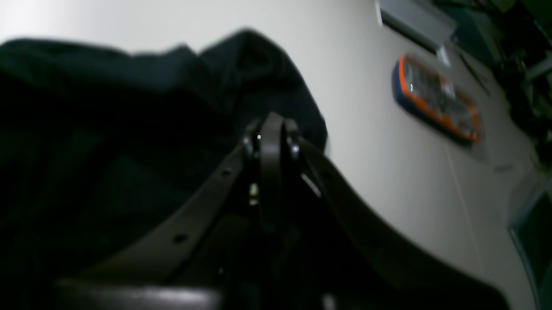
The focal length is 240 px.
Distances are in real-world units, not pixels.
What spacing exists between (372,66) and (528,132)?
49.7 centimetres

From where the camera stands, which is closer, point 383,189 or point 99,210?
point 99,210

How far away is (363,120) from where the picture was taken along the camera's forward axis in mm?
345

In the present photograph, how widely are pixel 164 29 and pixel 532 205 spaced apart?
64.4cm

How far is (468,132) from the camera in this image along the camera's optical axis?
410 mm

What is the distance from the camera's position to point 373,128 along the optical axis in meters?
0.346

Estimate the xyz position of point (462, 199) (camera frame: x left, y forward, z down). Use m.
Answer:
(-0.280, 0.353, 0.066)

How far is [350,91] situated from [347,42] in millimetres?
125

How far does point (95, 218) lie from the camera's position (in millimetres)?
165

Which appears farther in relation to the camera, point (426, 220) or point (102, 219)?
point (426, 220)

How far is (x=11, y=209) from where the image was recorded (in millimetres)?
148

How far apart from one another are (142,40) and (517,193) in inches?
25.19

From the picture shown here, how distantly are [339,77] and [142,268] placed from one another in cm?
37.7

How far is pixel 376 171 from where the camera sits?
308mm

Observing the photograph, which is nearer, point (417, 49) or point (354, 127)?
point (354, 127)

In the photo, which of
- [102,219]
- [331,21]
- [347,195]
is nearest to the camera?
[347,195]

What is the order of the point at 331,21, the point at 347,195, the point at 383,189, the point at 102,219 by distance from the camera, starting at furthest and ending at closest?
the point at 331,21, the point at 383,189, the point at 102,219, the point at 347,195

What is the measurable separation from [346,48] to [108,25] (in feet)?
1.155

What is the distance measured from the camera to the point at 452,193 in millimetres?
348

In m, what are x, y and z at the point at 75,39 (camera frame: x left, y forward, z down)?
(0.195, 0.226, -0.112)

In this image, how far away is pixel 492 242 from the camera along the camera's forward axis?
0.336m

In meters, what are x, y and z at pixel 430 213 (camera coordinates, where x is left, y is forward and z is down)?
(-0.204, 0.312, 0.077)

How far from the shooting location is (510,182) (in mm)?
432
